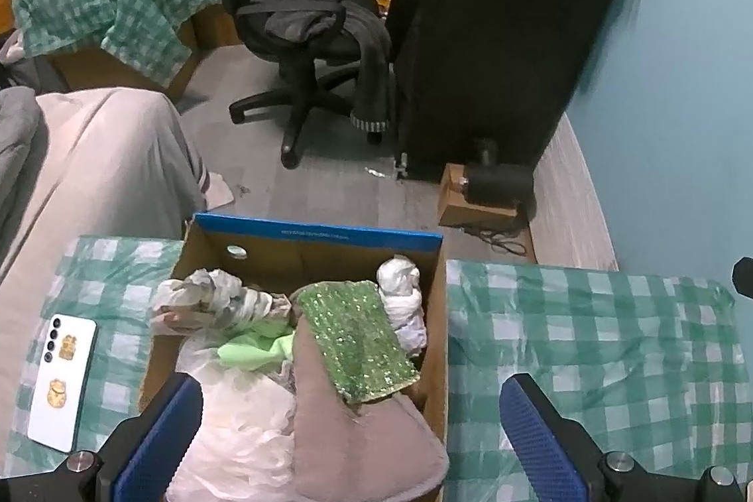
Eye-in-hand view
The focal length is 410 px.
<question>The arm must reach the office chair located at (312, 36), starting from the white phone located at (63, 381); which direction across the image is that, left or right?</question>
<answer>Right.</answer>
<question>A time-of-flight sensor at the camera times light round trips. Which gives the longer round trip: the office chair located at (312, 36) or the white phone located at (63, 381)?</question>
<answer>The office chair.</answer>
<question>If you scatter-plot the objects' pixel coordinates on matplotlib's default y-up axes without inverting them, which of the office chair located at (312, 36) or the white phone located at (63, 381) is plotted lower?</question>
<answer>The office chair.</answer>
